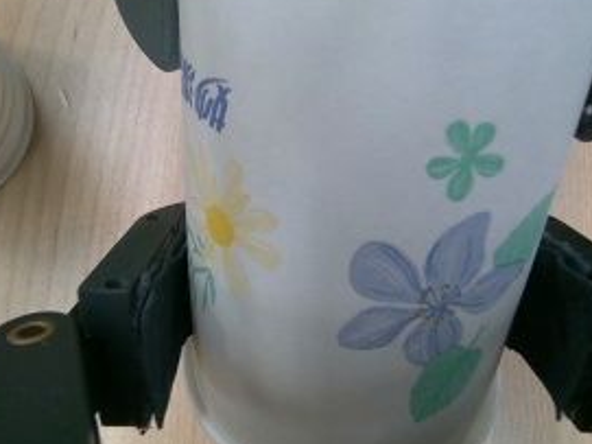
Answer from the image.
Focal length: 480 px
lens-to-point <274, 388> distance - 7.4 centimetres
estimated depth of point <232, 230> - 6.6 centimetres
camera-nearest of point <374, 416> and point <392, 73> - Point <392, 73>
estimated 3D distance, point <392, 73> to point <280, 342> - 4.0 centimetres
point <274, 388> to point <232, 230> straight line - 2.7 centimetres
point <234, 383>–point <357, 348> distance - 2.4 centimetres
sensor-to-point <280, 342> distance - 6.9 centimetres
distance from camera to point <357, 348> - 6.7 centimetres
